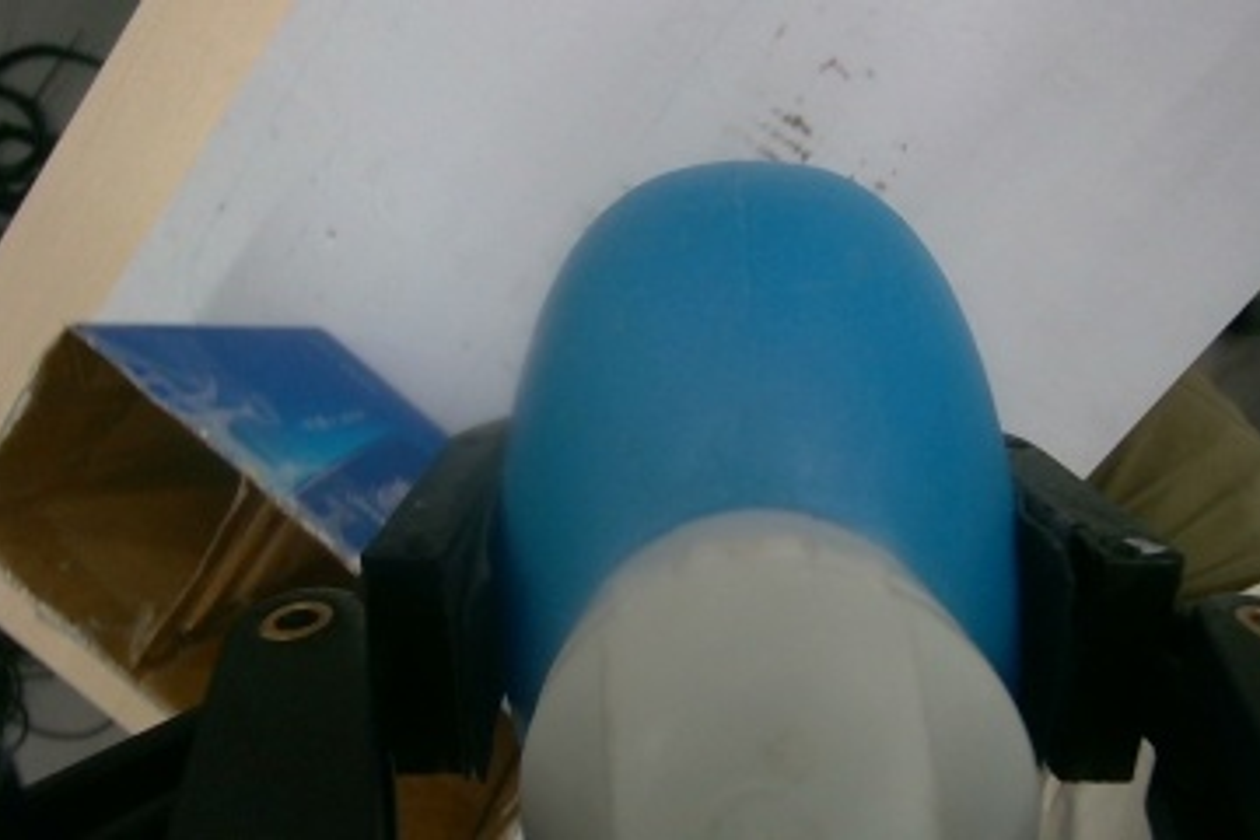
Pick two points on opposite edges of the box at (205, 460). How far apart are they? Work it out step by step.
Actual span ≈ 17.8 cm
Endpoints: (74, 633), (305, 329)
Span in the image = √((305 - 74)² + (633 - 329)²) = 382 px
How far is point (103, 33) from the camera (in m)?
1.15
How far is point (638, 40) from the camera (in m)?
0.41
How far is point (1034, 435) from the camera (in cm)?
40.8
